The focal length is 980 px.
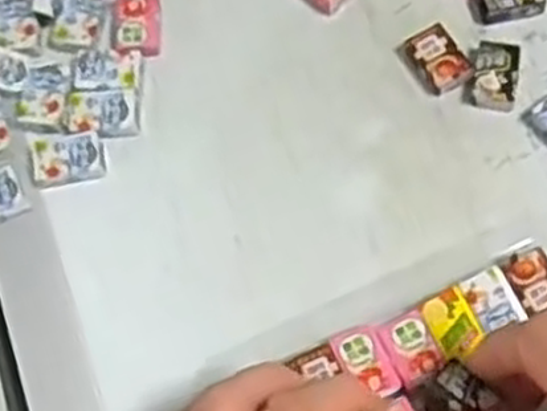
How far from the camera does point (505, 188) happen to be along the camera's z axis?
362 millimetres

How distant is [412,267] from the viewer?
356 mm

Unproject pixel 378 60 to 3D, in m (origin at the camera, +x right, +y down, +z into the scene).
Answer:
(0.041, -0.057, 0.387)

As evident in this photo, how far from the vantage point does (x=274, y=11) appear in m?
0.397

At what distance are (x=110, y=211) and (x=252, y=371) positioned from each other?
0.307ft

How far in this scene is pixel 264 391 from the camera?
1.000 ft

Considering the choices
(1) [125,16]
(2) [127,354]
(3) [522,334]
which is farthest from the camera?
(1) [125,16]

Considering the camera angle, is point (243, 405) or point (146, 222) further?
point (146, 222)

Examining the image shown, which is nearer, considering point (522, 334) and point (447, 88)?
point (522, 334)

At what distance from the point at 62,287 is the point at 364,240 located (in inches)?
4.36

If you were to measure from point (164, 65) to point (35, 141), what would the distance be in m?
0.058

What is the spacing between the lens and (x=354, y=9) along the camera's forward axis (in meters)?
0.395

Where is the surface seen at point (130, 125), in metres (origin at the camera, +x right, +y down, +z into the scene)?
(-0.054, -0.031, 0.380)

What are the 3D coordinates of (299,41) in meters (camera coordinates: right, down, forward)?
(0.011, -0.065, 0.393)

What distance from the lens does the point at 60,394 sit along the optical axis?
35.0cm

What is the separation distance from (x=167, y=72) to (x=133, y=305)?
95 millimetres

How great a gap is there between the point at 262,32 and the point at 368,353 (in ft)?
0.454

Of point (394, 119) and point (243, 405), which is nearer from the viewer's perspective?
point (243, 405)

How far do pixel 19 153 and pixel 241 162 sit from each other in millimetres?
83

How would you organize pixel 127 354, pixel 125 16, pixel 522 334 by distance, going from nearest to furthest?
pixel 522 334, pixel 127 354, pixel 125 16

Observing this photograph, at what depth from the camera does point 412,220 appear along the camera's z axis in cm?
36.1

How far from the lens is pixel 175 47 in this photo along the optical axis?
0.394 meters

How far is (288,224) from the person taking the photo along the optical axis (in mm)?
365
